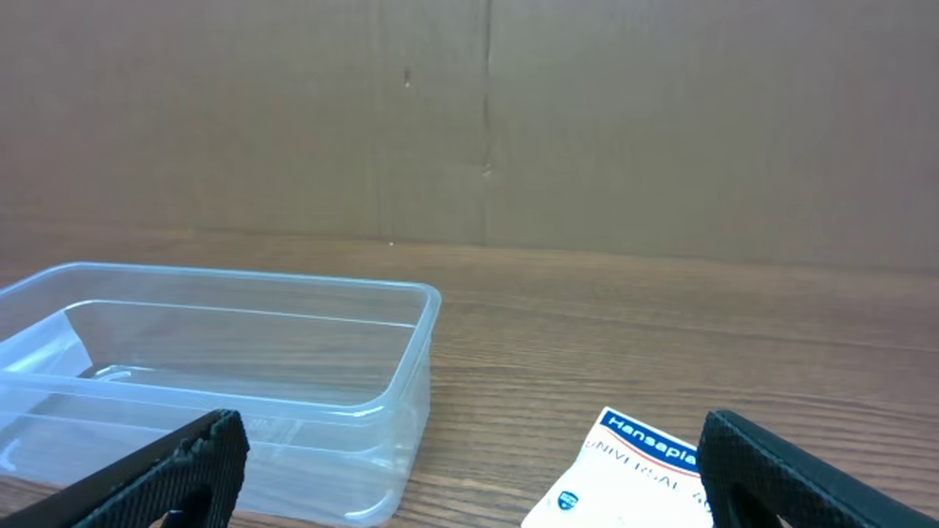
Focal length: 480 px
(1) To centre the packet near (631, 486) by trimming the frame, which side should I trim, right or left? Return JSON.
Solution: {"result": "left"}
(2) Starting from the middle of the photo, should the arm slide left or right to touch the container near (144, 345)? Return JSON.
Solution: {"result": "left"}
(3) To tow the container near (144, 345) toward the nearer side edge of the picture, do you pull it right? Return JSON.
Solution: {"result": "no"}
